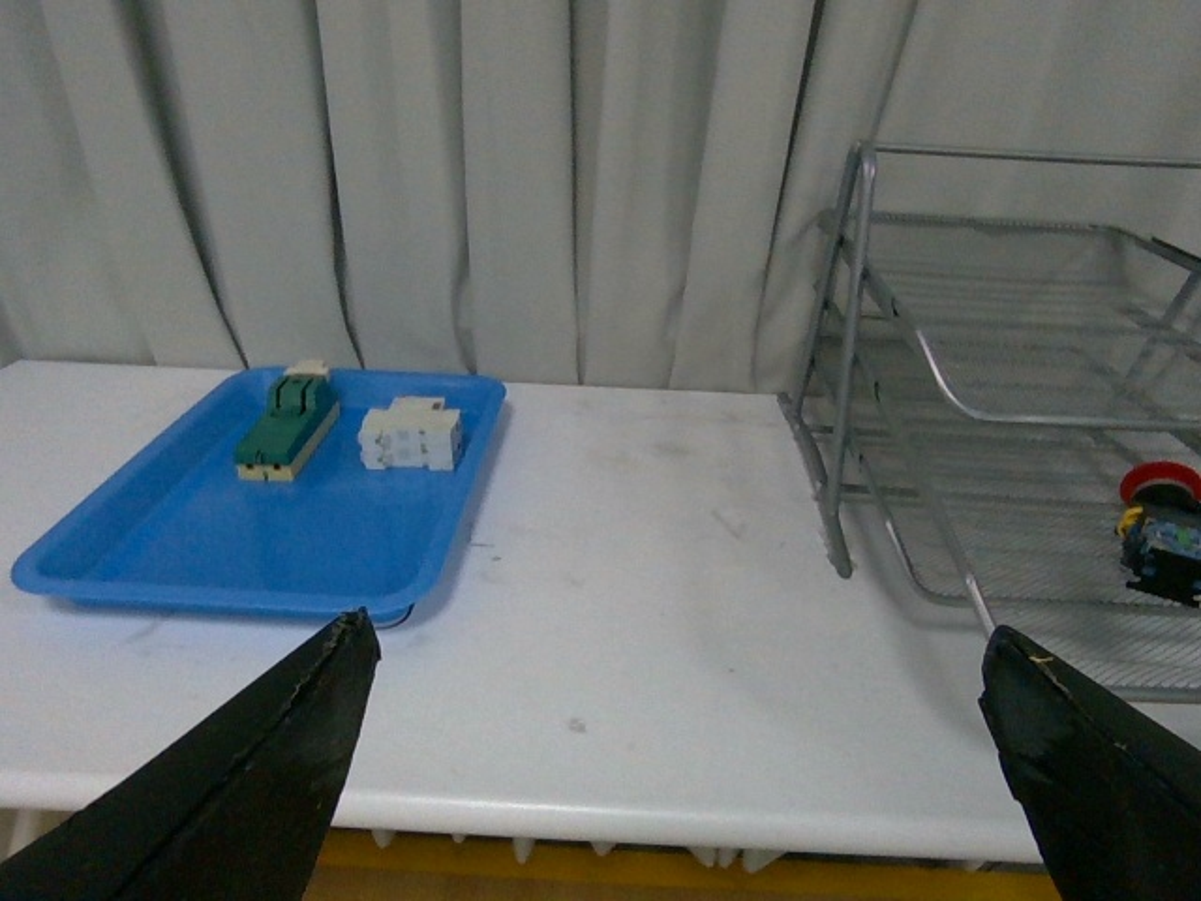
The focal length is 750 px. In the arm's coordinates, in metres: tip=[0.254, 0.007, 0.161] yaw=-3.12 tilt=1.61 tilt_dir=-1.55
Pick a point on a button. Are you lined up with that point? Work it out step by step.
Button: pixel (1164, 535)
Going straight down, the gripper lands: below the picture
Gap right in the picture: about 0.277 m
Gap up in the picture: about 0.226 m
Picture right, in the arm's axes = (cos(yaw), sin(yaw)) = (cos(-3.12), sin(-3.12)) = (-1.000, -0.022)
Picture up, in the arm's axes = (-sin(yaw), cos(yaw)) = (0.022, -1.000)
Move = gap right * picture right + gap up * picture up = 0.277 * (-1.000, -0.022) + 0.226 * (0.022, -1.000) = (-0.272, -0.232) m
New position = tip + move = (0.254, 0.007) + (-0.272, -0.232) = (-0.018, -0.225) m
Distance to move = sqrt((-0.272)^2 + (-0.232)^2) = 0.358 m
Lined up (within 0.02 m)? 0.358 >= 0.02, so no
